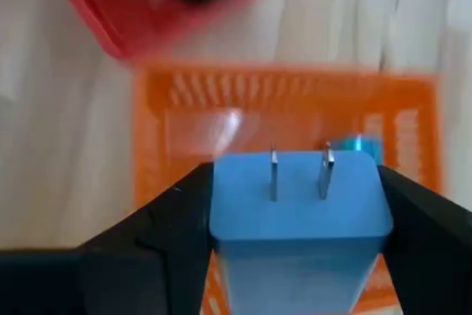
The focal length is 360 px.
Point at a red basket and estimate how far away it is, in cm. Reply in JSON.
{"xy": [136, 14], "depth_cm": 19.6}
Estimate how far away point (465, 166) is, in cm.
26.4
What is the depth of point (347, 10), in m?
0.243
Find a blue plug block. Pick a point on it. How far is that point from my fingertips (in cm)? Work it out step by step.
Where the fingertips would meet: at (294, 179), depth: about 10.9 cm
Blue plug block: at (300, 243), depth: about 8.1 cm
Forward = object depth - fingertip depth = 8.1 - 10.9 = -2.8 cm
Right of the fingertips: about -0.1 cm
Down from the fingertips: about 1.0 cm
Distance = sqrt(forward^2 + right^2 + down^2) = sqrt((-2.8)^2 + (-0.1)^2 + 1.0^2) = 3.0 cm
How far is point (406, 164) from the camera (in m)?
0.200
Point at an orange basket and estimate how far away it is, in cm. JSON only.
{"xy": [212, 110], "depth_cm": 20.3}
